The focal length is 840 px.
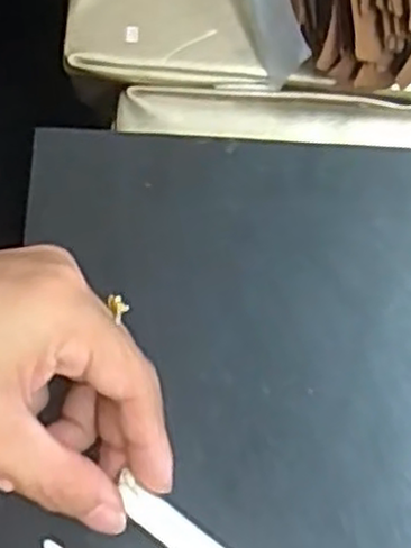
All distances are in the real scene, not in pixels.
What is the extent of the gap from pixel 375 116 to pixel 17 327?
0.195 m

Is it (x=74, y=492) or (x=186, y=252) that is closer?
(x=74, y=492)

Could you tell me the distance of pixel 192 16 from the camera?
14.44 inches

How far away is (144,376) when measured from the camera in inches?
10.66

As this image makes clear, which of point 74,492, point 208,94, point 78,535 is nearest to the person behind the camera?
point 74,492

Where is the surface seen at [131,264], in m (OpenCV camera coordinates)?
(-0.029, -0.004, 0.330)

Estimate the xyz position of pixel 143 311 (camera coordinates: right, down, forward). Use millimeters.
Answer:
(-24, 14, 327)

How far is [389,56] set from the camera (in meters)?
0.327

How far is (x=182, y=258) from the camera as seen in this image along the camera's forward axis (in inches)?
13.01

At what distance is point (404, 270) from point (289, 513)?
0.100 metres

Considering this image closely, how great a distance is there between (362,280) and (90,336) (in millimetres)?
120

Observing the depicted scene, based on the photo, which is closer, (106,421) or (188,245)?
(106,421)

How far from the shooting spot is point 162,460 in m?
0.285

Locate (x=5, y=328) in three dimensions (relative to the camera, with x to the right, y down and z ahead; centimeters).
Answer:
(-5.8, 1.5, 24.9)

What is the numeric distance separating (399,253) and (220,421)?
9.5 cm

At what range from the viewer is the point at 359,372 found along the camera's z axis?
321mm

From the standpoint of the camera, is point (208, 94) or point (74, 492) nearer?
point (74, 492)

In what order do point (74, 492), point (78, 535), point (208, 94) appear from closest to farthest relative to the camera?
point (74, 492), point (78, 535), point (208, 94)

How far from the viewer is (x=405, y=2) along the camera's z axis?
1.012ft

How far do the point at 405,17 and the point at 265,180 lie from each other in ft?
0.275

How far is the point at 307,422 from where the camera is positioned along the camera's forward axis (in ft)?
1.047

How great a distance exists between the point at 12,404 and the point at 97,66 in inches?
6.55

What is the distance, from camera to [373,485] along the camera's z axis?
1.034 feet
